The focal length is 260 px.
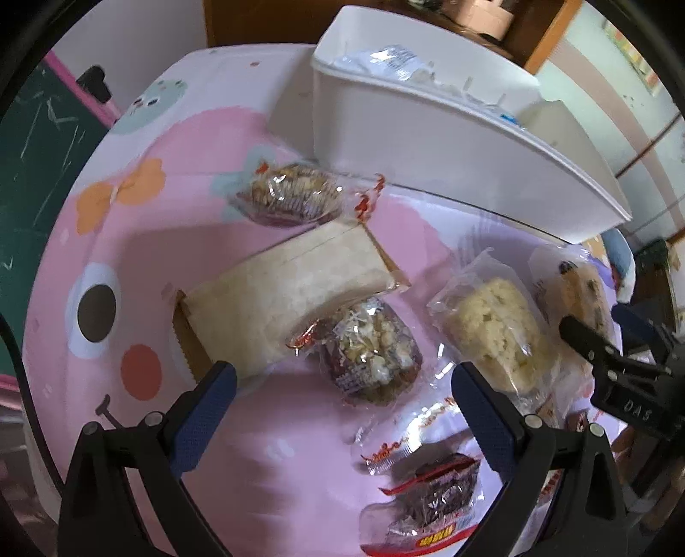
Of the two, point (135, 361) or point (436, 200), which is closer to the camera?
point (135, 361)

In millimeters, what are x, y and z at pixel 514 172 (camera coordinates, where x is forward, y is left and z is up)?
(137, -118, 80)

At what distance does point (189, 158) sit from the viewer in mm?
167

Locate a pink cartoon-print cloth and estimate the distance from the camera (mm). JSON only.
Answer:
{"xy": [184, 240], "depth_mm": 147}

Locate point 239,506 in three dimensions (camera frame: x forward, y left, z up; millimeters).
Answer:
(104, 57, -122)

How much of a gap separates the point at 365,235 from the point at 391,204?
4.6cm

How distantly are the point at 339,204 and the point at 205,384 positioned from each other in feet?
0.378

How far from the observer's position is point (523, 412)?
0.380ft

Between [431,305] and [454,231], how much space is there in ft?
0.212

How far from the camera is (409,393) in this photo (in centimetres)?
13.9

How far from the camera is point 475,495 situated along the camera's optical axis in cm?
11.8

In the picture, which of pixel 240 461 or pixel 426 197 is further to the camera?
pixel 426 197

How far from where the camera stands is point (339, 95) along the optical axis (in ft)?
0.353

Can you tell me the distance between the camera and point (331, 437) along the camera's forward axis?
0.411 ft

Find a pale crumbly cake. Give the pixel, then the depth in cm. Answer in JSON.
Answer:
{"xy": [492, 330], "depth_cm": 12.4}

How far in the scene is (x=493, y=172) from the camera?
14.4 cm

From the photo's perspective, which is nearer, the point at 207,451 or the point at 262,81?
the point at 207,451

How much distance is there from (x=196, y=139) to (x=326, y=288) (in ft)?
0.585

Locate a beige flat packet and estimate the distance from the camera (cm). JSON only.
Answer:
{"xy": [287, 295], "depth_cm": 13.1}

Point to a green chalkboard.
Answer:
[34, 171]

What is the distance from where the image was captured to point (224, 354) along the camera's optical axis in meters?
0.119
